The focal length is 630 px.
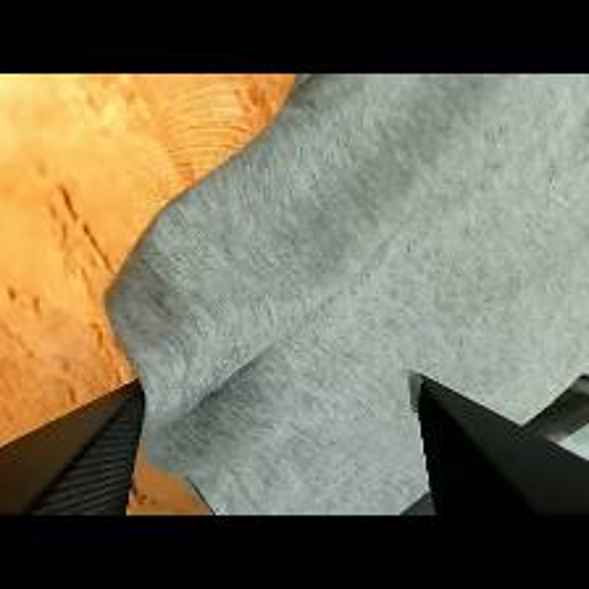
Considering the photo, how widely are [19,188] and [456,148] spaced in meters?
0.158

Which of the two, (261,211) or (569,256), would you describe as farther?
(569,256)

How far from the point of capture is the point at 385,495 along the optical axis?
28.7 centimetres

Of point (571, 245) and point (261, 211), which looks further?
point (571, 245)

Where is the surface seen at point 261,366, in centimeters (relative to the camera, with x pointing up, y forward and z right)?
(-2.3, 23.4, -0.5)

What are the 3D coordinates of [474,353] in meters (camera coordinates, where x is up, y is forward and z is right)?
(-0.022, 0.288, 0.091)

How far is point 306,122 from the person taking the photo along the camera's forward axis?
0.701 feet

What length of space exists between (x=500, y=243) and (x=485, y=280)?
17 millimetres

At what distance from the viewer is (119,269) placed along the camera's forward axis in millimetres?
210

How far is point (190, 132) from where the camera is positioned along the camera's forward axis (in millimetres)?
203

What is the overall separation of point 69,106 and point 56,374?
88mm

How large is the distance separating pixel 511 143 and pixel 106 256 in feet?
0.546

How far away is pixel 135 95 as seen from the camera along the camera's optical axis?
0.191m

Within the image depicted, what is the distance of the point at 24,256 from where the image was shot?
196 mm

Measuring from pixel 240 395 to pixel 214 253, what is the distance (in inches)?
2.17

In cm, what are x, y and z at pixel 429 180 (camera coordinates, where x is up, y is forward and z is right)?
(4.8, 24.3, 6.0)

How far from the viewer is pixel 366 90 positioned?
219 mm

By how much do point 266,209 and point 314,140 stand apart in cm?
2.8

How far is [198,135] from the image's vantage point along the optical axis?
0.205 metres

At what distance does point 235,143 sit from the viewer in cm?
21.2

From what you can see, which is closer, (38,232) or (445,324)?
(38,232)
